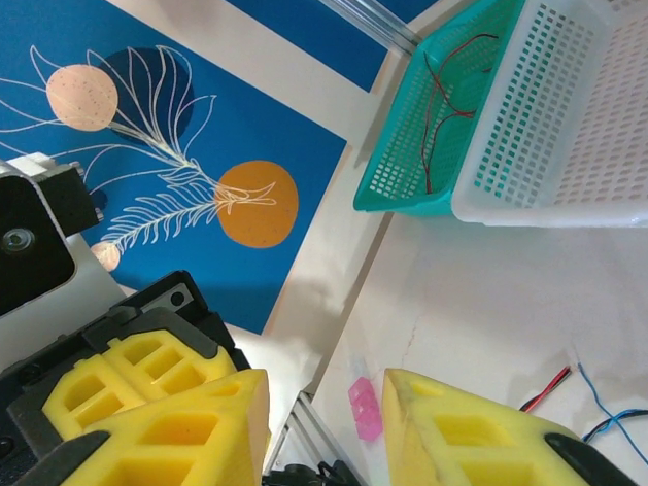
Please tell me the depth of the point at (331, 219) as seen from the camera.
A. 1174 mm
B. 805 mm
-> B. 805 mm
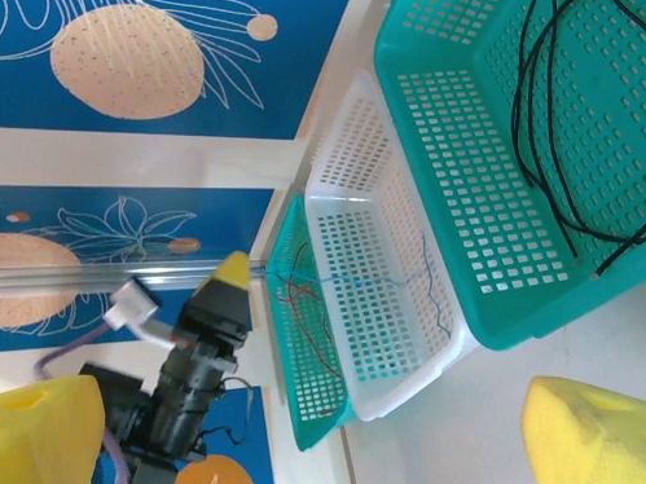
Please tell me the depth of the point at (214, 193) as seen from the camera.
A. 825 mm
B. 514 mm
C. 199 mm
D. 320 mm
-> A. 825 mm
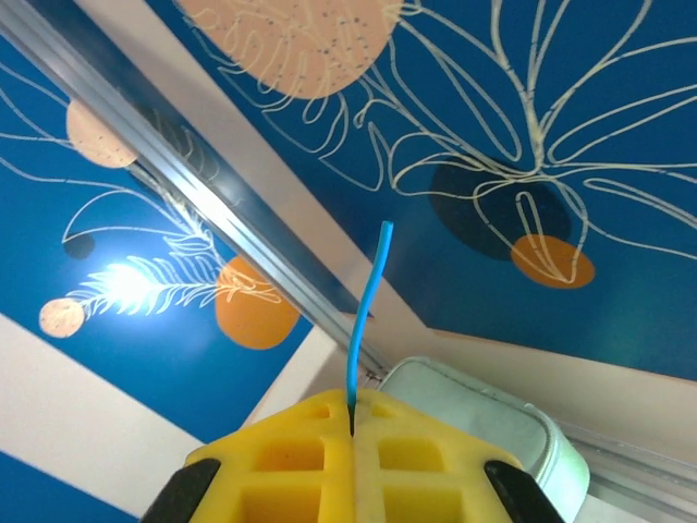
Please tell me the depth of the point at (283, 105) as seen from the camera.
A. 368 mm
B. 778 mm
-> A. 368 mm
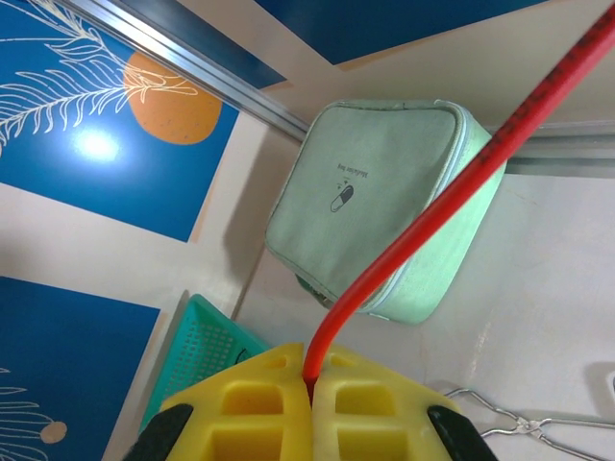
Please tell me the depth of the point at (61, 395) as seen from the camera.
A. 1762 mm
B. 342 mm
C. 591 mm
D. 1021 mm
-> C. 591 mm
